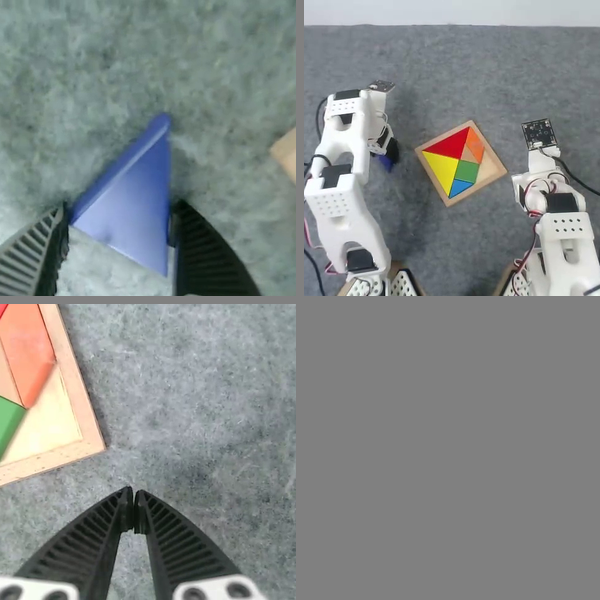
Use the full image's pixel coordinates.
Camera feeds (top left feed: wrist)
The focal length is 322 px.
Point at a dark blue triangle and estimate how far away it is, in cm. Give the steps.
Position in the image: (136, 200)
Opposite edges: (85, 191), (170, 194)
Span in pixels = sqrt((170 - 85)**2 + (194 - 191)**2) = 85 px
Real span ~ 2.9 cm
Distance = focal length * real span / span in pixels = 322 * 2.9 / 85 = 11.0 cm
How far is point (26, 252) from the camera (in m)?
0.096
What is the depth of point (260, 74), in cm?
9.7
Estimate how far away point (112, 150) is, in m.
0.106
